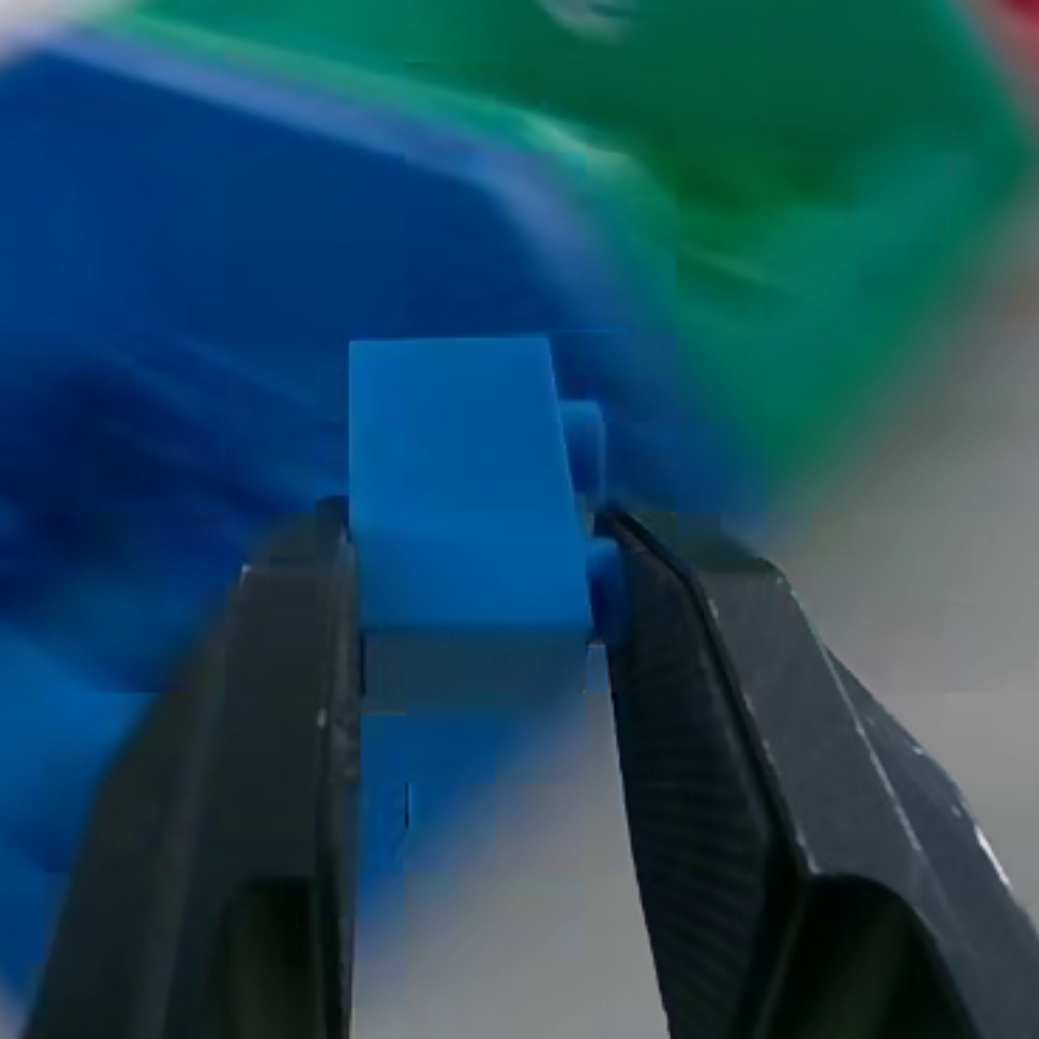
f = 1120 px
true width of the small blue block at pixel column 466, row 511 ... 0.7 inches
